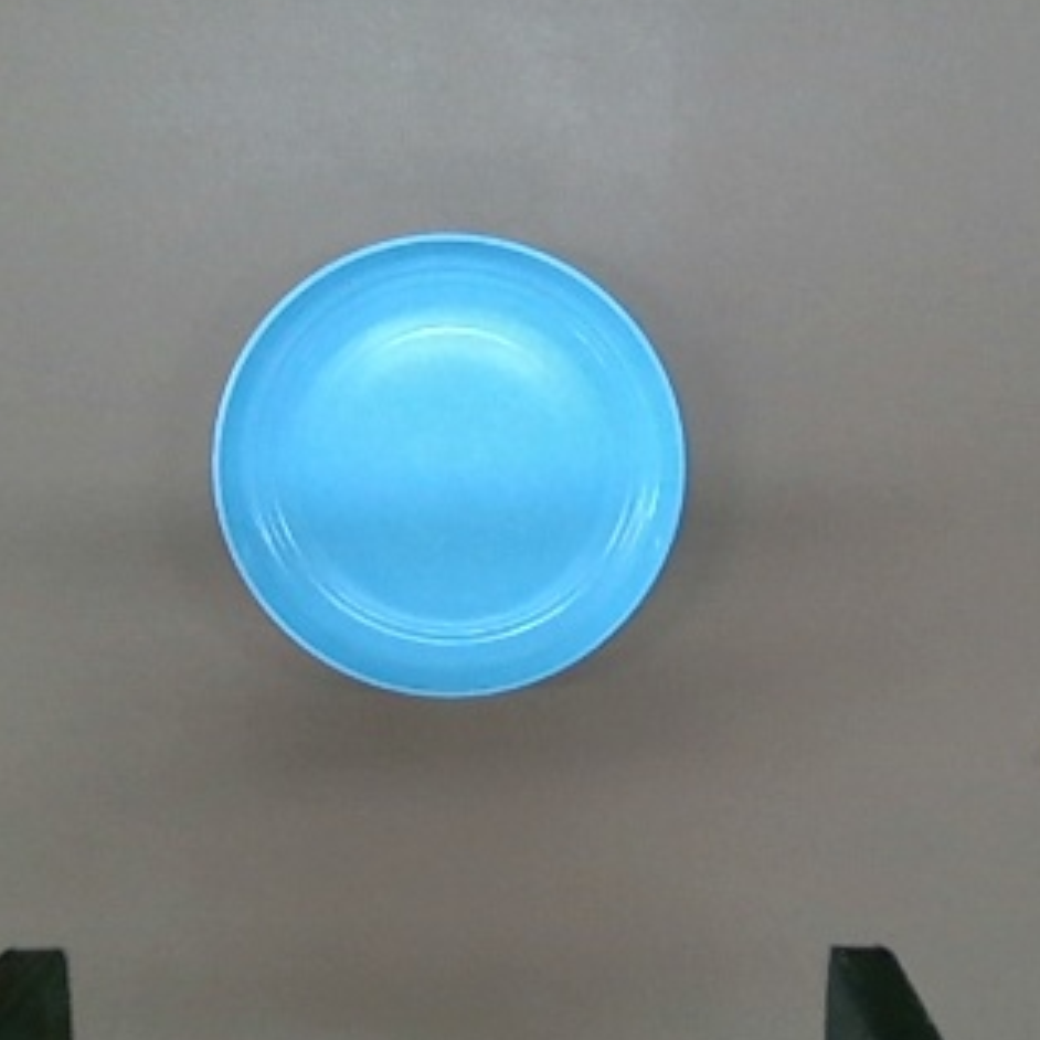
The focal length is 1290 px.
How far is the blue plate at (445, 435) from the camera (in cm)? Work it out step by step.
Actual size ≈ 19.7 cm
Opposite edges: (216, 465), (683, 465)
Size in the image = 683 - 216 = 467 px
Depth = focal length · actual size / size in the image = 1290 · 19.7 / 467 = 54.4 cm
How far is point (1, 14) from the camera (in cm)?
52.4
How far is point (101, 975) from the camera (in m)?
0.601
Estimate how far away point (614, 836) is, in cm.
59.9
